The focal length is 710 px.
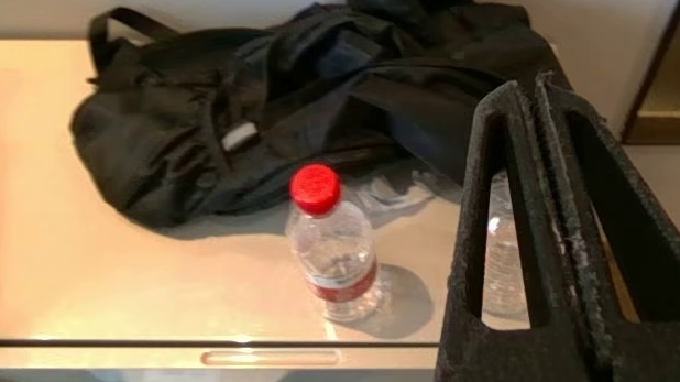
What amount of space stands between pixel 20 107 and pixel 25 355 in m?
0.28

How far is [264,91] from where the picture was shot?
26.43 inches

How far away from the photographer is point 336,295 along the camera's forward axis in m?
0.58

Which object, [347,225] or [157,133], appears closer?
[347,225]

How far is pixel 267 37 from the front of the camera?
708mm

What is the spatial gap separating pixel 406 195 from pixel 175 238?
22.4 cm

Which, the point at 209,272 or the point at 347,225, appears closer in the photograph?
the point at 347,225

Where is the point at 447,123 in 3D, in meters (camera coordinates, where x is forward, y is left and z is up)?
(0.594, -0.091, 0.057)

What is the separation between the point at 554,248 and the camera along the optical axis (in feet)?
0.30

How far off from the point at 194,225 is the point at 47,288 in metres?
0.14

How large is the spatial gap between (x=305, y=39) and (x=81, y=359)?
0.35 m

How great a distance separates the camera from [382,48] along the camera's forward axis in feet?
2.08

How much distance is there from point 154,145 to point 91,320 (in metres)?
0.17

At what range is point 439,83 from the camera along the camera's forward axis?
60.3cm

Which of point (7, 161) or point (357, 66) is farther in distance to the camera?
point (7, 161)

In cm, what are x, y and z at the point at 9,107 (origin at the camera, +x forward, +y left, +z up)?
(81.7, 35.4, 9.3)

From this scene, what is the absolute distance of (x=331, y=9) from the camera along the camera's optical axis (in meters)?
0.72

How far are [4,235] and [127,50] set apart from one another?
214mm

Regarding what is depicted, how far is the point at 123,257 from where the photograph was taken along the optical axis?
2.334ft

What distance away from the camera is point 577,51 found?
2.652 feet

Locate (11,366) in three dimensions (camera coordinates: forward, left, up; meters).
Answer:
(0.686, 0.287, -0.153)

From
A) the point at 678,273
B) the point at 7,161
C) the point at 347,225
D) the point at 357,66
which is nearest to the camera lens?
the point at 678,273

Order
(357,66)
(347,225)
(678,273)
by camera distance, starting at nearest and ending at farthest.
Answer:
(678,273) → (347,225) → (357,66)
